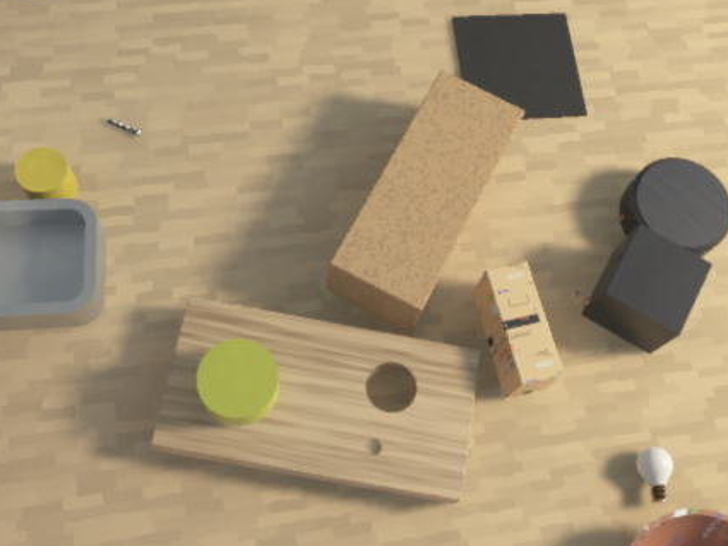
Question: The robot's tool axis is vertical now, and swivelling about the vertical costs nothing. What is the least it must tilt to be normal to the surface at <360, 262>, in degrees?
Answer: 0

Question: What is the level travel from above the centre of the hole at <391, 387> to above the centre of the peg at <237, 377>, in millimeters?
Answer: 108

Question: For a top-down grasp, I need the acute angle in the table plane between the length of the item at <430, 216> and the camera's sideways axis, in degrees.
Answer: 63

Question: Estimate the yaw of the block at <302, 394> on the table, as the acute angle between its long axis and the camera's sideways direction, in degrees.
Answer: 10

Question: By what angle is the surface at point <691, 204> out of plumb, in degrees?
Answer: 90

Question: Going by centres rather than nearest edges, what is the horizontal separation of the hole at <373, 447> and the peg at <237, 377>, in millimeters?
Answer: 103

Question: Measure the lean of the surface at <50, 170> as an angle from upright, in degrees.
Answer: 90

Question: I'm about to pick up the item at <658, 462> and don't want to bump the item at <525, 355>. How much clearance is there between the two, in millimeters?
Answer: 82

